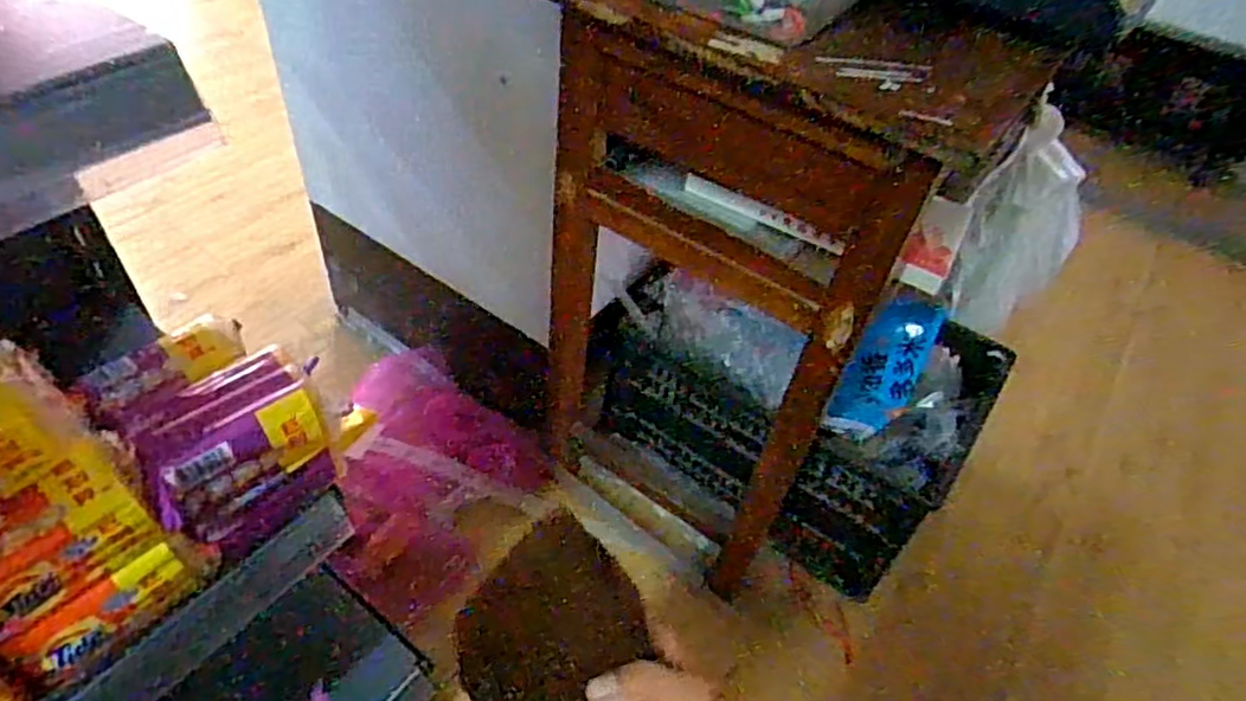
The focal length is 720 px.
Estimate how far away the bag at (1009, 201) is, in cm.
90.3
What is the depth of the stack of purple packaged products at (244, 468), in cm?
52.9
